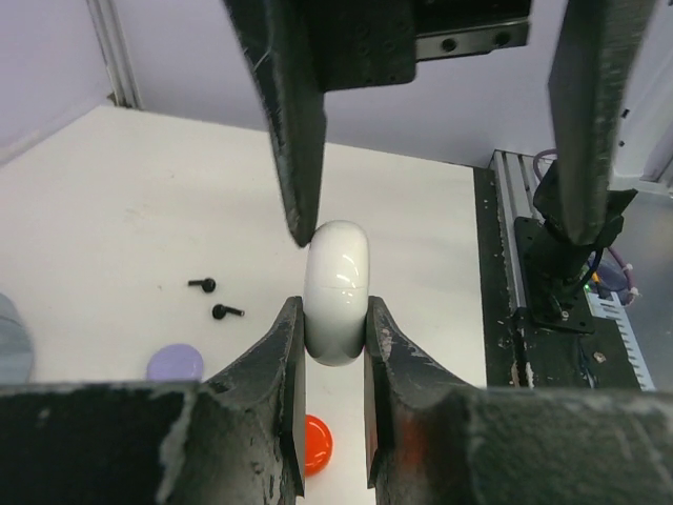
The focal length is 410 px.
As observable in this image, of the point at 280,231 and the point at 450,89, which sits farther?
the point at 450,89

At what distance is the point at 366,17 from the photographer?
14.6cm

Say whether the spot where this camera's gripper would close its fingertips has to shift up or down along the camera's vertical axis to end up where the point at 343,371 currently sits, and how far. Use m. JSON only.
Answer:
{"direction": "down", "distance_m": 0.097}

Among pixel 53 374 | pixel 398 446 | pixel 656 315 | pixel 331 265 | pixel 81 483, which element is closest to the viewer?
pixel 81 483

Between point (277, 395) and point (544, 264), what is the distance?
0.49 meters

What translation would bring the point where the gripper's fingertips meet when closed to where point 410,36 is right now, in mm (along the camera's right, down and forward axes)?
(27, -99, 1)

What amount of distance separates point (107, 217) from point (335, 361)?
0.52m

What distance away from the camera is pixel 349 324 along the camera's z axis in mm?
120

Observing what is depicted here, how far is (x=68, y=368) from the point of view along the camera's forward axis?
0.38 m

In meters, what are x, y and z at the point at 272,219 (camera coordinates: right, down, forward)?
(-0.095, -0.044, 0.560)

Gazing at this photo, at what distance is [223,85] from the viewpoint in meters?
0.78

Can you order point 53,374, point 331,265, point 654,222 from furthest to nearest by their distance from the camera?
point 654,222
point 53,374
point 331,265

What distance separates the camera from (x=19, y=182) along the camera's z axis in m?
0.57

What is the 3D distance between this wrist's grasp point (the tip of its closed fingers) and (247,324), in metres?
0.30

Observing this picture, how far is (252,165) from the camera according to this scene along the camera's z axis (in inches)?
25.72

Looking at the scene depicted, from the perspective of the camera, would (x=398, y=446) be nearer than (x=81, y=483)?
No

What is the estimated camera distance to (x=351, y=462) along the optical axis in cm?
33.6

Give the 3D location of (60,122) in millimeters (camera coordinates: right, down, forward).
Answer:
(-481, -220, 691)

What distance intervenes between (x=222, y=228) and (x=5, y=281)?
9.40 inches

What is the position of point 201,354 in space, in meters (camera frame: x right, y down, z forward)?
(-0.138, 0.100, 0.399)

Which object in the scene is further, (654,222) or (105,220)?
(654,222)

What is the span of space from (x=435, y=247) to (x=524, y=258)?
11.2cm

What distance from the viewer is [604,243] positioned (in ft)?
1.42

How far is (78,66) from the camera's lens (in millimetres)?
710

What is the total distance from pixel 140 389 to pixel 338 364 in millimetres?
96

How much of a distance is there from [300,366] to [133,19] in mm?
844

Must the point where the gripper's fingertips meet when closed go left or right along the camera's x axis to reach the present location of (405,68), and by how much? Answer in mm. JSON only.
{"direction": "right", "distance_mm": 27}
